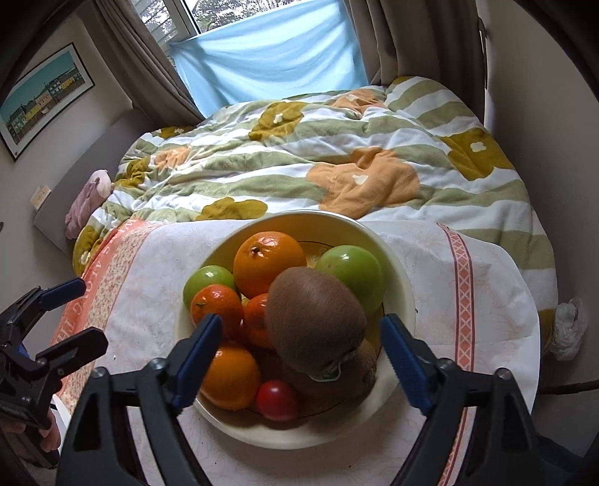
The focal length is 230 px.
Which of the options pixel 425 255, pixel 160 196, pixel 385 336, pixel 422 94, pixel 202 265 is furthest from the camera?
pixel 160 196

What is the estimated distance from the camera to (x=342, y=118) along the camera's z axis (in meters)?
0.624

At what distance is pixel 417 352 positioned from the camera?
77 millimetres

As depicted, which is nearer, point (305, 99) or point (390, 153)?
point (390, 153)

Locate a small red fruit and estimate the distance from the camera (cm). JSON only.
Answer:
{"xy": [277, 399], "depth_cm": 12.9}

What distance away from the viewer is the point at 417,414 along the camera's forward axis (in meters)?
0.120

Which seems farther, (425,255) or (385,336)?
(425,255)

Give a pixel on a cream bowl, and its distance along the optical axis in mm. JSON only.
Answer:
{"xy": [397, 276], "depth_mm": 151}

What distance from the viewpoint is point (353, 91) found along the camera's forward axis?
31.01 inches

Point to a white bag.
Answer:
[569,329]

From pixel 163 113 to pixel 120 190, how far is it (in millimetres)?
733

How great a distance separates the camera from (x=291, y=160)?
25.08 inches

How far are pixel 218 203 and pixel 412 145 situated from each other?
56.8cm

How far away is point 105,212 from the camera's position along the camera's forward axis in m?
0.810

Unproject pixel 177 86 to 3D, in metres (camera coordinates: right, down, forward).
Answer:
(-0.799, -1.110, 1.030)

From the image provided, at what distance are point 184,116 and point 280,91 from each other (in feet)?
2.212

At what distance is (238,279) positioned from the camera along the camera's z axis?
17.8 centimetres

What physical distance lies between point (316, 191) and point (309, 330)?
0.475 meters

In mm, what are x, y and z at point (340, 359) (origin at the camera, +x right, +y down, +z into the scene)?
(19, 48, 99)

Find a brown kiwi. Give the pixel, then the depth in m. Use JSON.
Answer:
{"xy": [315, 321], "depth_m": 0.095}

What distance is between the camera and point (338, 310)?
0.314ft
